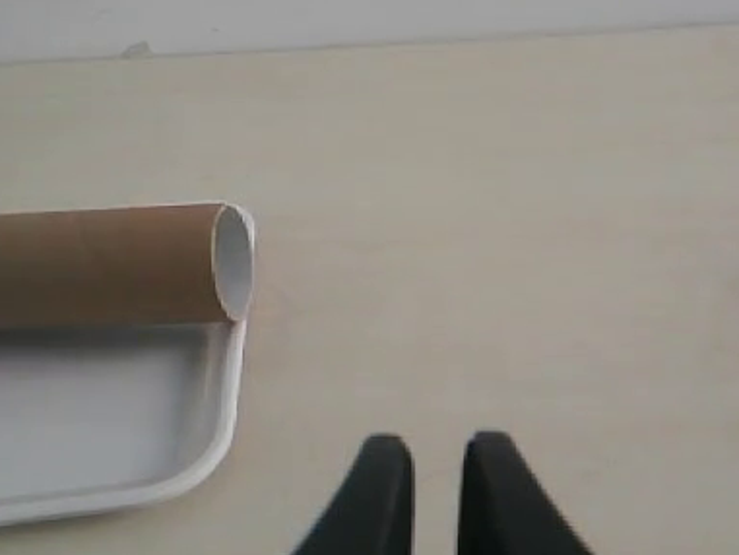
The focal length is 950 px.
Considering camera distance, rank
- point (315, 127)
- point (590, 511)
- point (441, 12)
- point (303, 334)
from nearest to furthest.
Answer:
1. point (590, 511)
2. point (303, 334)
3. point (315, 127)
4. point (441, 12)

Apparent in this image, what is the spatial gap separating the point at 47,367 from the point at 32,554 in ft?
0.312

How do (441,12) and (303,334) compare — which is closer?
(303,334)

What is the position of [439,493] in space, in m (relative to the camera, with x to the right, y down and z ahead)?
(0.024, 0.073, 0.325)

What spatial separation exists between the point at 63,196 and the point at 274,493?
0.255 meters

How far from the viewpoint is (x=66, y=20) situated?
65.4 cm

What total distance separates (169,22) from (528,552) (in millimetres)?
611

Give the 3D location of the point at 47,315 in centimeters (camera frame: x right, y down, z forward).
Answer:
(-12.7, 1.5, 39.2)

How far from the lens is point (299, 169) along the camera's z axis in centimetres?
51.6

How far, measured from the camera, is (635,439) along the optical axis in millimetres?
332

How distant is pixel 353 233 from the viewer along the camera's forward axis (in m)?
0.459

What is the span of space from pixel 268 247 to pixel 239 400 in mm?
105

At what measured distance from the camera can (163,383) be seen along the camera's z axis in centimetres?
38.8

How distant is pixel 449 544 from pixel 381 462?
212 mm

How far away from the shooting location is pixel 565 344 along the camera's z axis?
1.236 feet

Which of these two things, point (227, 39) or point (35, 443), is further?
point (227, 39)

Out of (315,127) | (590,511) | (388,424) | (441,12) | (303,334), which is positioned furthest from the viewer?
(441,12)

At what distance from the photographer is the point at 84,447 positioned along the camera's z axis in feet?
1.197

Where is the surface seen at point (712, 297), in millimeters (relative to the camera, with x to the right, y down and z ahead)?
(143, 9, 389)

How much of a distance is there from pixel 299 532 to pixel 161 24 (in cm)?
43.1

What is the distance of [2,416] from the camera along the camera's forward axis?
384 mm

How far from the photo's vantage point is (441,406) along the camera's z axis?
357mm

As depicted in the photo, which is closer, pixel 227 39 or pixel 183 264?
pixel 183 264
